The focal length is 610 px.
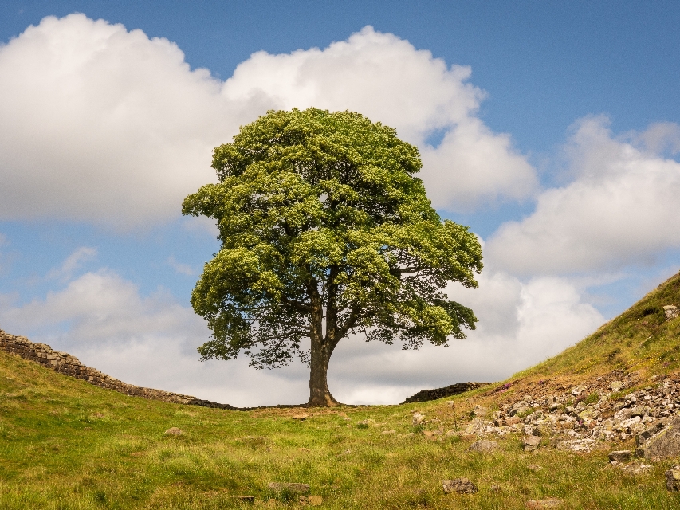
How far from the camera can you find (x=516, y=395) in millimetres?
28828

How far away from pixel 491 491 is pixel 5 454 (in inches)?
550

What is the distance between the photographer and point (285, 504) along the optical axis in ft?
47.7

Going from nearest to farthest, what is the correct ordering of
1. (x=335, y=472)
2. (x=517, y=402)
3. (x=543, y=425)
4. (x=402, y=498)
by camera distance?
1. (x=402, y=498)
2. (x=335, y=472)
3. (x=543, y=425)
4. (x=517, y=402)

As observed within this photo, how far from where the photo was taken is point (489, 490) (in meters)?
14.4

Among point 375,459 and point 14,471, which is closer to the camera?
point 14,471

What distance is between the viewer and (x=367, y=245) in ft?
111

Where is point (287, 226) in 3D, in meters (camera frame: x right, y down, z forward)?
(-3.14, -1.69, 36.41)

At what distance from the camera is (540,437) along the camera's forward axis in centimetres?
1960

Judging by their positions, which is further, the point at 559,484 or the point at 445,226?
the point at 445,226

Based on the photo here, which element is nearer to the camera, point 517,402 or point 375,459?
point 375,459

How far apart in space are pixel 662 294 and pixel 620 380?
12.8 metres

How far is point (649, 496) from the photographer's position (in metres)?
12.7

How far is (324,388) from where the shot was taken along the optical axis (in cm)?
3750

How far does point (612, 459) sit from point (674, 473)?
9.51ft

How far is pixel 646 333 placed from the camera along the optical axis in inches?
1225

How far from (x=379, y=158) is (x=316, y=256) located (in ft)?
29.7

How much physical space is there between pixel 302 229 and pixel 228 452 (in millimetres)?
18173

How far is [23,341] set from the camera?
113ft

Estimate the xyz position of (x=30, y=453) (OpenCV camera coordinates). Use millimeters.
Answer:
(-9304, 5980, 18363)

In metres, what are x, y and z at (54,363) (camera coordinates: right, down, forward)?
(-16.16, 6.16, 34.56)

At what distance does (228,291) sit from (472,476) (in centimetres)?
2289

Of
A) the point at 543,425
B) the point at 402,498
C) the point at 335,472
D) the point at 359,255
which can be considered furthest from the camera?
the point at 359,255
